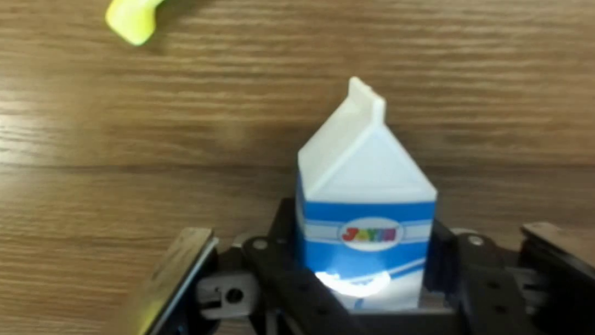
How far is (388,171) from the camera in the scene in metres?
0.12

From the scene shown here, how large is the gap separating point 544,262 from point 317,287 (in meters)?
0.07

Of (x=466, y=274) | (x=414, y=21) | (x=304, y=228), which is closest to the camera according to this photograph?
(x=466, y=274)

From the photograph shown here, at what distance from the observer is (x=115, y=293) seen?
0.581 ft

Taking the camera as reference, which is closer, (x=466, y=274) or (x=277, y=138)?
(x=466, y=274)

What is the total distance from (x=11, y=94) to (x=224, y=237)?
101mm

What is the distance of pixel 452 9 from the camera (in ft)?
0.47

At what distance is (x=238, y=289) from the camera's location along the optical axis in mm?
114

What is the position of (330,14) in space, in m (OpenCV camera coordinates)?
(0.012, -0.053, 0.143)

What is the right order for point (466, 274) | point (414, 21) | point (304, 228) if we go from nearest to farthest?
point (466, 274)
point (304, 228)
point (414, 21)

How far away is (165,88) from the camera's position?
151mm

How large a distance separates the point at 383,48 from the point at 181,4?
7.3 cm

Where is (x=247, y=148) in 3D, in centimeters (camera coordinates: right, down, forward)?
(-2.0, -0.7, 15.6)

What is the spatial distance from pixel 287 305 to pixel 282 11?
10.0 cm

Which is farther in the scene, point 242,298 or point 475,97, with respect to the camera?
point 475,97

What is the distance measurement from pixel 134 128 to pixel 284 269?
0.09 metres

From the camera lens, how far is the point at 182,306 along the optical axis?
0.318ft

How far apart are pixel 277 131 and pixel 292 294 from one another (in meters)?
0.07

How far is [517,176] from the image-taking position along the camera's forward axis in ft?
0.53

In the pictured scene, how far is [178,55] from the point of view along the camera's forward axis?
148 millimetres

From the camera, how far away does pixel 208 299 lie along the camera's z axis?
99 mm

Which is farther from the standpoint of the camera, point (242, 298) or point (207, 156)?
point (207, 156)

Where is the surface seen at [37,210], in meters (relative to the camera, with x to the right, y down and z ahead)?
(-0.113, 0.018, 0.169)
